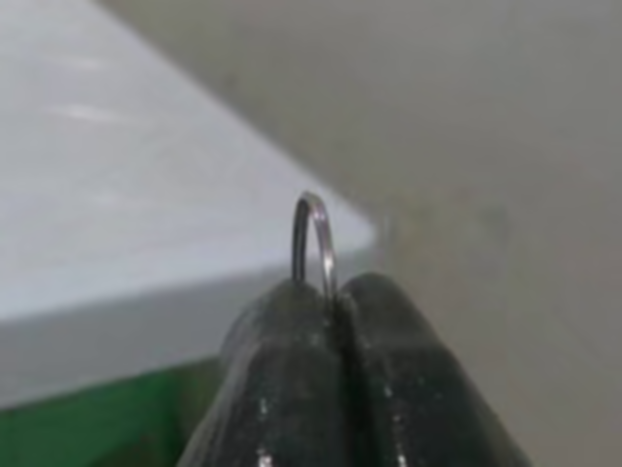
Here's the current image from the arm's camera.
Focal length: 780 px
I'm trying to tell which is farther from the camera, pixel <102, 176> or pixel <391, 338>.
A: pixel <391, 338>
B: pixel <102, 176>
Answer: B: pixel <102, 176>
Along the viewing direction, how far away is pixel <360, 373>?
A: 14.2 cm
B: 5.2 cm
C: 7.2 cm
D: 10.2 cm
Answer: C: 7.2 cm
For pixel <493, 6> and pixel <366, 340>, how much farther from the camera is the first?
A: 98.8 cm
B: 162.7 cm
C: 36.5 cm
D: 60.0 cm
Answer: C: 36.5 cm
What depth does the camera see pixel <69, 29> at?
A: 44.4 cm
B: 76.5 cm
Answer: B: 76.5 cm
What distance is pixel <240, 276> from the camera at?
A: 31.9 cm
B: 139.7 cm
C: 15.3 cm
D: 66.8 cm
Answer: A: 31.9 cm
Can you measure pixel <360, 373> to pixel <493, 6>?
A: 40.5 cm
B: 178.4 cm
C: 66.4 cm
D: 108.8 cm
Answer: A: 40.5 cm
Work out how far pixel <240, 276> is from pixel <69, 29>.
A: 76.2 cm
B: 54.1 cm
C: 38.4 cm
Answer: B: 54.1 cm
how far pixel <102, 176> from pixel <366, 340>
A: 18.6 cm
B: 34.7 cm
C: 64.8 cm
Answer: B: 34.7 cm
